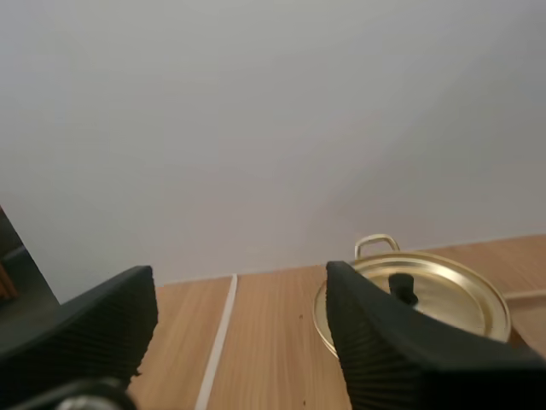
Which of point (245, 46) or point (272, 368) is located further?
point (245, 46)

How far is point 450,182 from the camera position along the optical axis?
47.0 cm

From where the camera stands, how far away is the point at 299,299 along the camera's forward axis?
46.2cm

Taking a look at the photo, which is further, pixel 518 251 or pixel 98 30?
pixel 518 251

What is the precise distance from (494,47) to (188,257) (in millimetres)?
514

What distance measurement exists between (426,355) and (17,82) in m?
0.563

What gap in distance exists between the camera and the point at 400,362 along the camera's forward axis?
0.062m

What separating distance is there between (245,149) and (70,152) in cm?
25.3

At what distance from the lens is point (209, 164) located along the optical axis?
47.5 cm

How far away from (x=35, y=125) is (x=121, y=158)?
0.123 meters

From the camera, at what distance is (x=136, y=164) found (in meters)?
0.478

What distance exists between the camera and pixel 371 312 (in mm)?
79

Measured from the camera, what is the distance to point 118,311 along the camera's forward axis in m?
0.096

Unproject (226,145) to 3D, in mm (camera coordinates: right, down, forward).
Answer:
(-73, -81, 464)

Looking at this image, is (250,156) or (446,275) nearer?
(446,275)

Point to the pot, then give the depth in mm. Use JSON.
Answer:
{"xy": [444, 295], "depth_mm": 312}

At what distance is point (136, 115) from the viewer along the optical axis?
449mm

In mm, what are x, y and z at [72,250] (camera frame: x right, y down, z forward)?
(-339, 77, 542)
